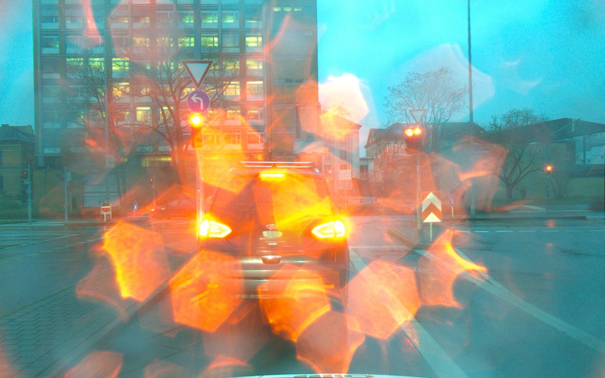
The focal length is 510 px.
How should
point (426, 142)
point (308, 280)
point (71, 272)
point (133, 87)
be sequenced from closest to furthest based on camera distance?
point (308, 280) < point (133, 87) < point (426, 142) < point (71, 272)

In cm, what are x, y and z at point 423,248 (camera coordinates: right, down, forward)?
(300, 154, 1321)

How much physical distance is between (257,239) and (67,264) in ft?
85.7

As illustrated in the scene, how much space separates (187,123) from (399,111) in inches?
272

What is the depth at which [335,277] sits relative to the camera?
556 cm

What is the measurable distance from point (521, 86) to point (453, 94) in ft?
5.35

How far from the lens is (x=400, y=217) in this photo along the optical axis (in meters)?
13.4

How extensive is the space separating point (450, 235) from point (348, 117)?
5452mm

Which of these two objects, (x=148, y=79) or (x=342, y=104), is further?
(x=342, y=104)

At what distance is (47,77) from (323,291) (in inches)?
3314

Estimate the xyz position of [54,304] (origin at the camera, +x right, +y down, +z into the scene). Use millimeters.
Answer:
(-3054, 1369, 6148)

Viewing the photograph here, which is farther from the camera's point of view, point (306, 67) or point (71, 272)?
point (71, 272)

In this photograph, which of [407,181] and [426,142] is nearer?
[407,181]

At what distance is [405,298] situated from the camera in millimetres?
13152

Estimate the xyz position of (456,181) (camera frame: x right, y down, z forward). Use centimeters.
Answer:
(384, -10, 1313)

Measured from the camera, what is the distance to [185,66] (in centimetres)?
1324

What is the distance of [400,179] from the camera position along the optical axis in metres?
13.4

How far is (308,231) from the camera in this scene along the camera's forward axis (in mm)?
5517

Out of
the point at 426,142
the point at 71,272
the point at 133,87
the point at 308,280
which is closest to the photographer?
the point at 308,280

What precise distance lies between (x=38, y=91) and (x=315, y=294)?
83813 millimetres

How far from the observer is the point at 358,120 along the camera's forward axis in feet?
54.6

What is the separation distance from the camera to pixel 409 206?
13399 mm

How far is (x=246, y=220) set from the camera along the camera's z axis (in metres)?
5.47
